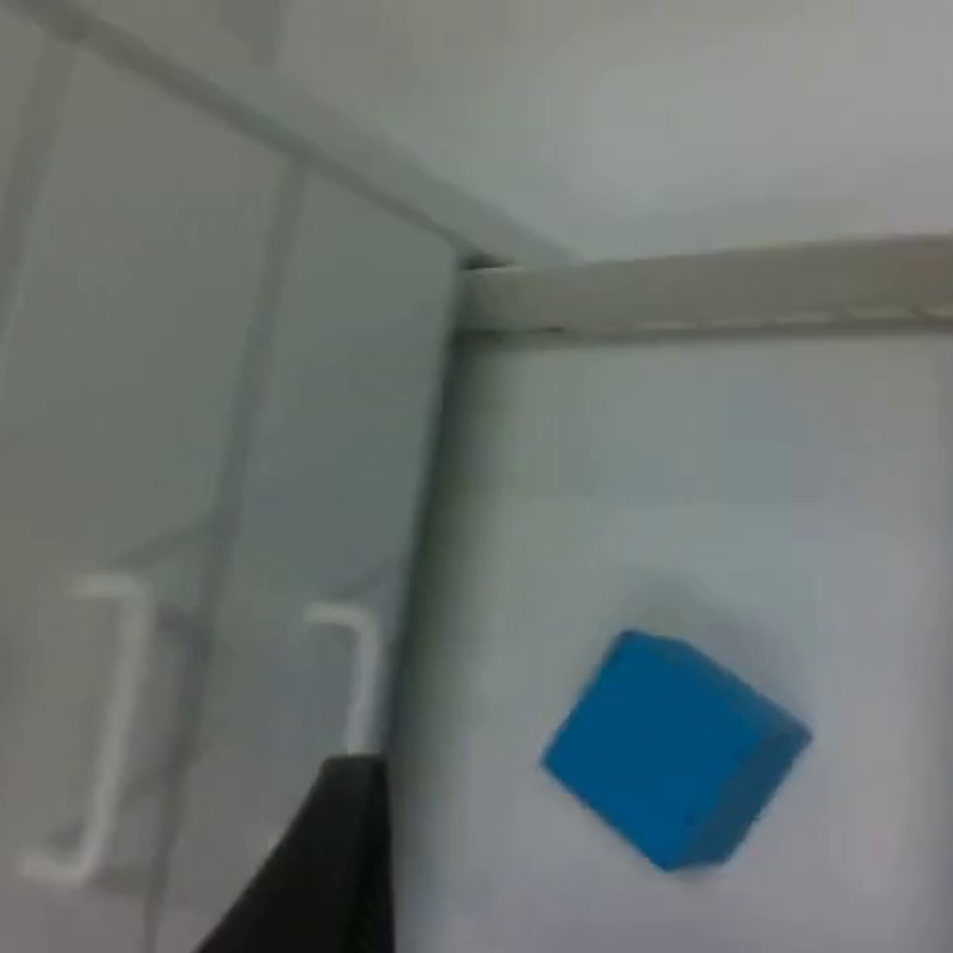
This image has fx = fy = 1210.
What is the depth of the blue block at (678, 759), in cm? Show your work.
True size ~ 6.5 cm
Endpoints: (584, 695), (759, 813)
Apparent size = sqrt((759 - 584)**2 + (813 - 695)**2) = 211 px
Depth = focal length * true size / apparent size = 1210 * 6.5 / 211 = 37.3 cm
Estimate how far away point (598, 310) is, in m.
0.445
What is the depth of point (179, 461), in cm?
31.5
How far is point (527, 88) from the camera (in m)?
0.545
